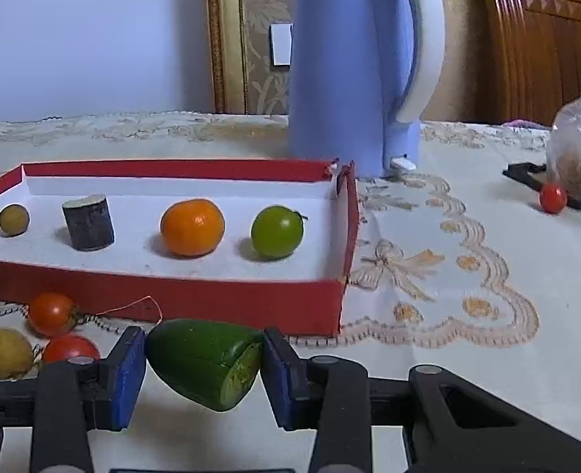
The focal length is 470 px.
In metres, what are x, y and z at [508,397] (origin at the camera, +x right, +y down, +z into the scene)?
(0.108, 0.076, 0.203)

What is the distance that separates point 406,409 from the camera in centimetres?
9.2

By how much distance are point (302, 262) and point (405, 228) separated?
0.10 metres

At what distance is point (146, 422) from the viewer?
0.19m

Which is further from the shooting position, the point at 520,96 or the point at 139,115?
the point at 520,96

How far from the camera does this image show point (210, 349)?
0.398 ft

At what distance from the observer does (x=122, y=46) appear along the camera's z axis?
38.23 inches

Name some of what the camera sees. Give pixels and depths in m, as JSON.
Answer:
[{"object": "blue kettle", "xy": [360, 62], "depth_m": 0.429}, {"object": "red tray", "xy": [144, 294], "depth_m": 0.241}, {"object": "small tan fruit", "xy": [13, 219], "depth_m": 0.335}, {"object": "yellow fruit", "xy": [5, 352], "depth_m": 0.195}, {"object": "green fruit", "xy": [276, 232], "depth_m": 0.306}, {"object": "red tomato", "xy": [554, 199], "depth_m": 0.389}]

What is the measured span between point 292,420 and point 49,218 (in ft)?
1.15

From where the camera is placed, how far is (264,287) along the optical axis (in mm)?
232

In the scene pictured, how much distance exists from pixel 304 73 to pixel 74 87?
76.1cm

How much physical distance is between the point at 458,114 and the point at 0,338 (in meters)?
1.11

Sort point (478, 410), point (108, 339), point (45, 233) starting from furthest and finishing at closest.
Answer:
point (45, 233), point (108, 339), point (478, 410)

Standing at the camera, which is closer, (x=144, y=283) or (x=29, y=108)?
(x=144, y=283)

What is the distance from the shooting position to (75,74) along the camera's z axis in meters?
0.98

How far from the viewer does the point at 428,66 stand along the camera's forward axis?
38.8 centimetres

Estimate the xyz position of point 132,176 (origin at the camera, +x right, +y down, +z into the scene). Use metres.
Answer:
(-0.142, -0.055, 0.413)

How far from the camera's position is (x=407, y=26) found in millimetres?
423
